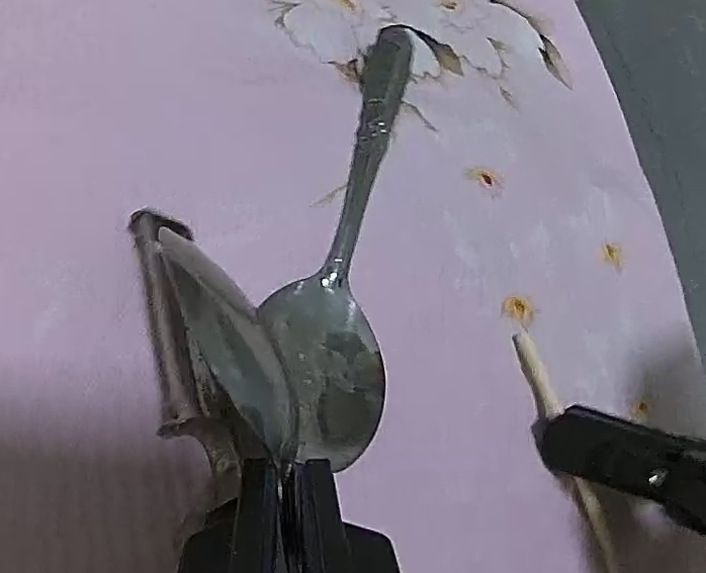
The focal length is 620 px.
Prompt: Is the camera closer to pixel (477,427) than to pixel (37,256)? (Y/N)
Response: N

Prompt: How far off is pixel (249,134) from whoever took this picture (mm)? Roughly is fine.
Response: 177 millimeters

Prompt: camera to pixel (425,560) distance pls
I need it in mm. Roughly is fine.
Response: 149 millimeters

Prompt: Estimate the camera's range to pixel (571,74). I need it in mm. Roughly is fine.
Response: 306 millimeters

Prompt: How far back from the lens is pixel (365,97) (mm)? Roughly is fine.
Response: 209 millimeters

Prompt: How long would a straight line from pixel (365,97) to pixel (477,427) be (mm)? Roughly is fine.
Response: 115 millimeters

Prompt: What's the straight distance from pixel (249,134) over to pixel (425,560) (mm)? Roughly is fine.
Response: 128 millimeters

